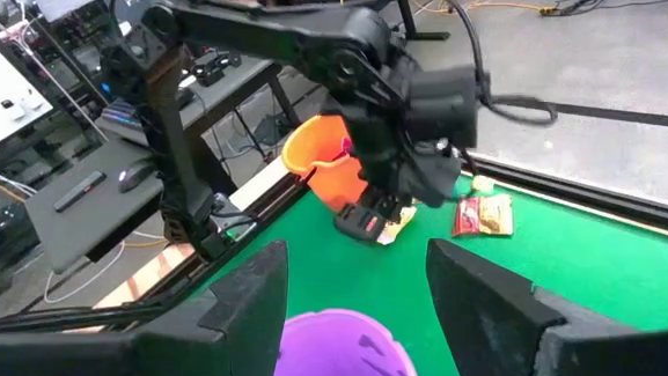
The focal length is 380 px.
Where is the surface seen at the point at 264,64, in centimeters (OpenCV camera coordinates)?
(-19.3, -34.4, 104.2)

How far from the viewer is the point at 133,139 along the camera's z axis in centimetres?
99.5

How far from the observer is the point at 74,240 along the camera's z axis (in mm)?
861

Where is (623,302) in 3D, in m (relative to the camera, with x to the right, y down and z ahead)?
(0.293, 0.116, 0.379)

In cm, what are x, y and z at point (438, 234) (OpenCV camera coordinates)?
(14.8, 6.6, 53.4)

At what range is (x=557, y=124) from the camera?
1.885 m

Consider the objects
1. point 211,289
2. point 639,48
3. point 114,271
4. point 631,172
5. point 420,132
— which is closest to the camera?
point 211,289

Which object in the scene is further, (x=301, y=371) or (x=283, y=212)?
(x=283, y=212)

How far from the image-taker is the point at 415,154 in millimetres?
390

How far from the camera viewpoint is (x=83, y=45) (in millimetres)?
2950

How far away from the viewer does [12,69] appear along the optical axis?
241.3 centimetres

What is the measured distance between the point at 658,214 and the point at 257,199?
2.059 feet

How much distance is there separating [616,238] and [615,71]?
2.084m

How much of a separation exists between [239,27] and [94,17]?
3372 millimetres

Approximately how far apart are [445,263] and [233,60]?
1.131 metres

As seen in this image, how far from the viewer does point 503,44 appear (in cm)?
269.7

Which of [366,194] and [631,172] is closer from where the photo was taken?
[366,194]

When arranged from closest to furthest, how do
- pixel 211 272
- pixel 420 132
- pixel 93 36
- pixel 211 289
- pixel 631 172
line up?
1. pixel 211 289
2. pixel 420 132
3. pixel 211 272
4. pixel 631 172
5. pixel 93 36

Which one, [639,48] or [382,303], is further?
[639,48]

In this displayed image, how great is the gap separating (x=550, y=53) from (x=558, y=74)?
0.918 feet

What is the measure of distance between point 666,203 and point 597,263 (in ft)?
0.348

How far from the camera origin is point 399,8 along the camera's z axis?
11.849ft

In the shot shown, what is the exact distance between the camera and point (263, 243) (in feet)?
2.216
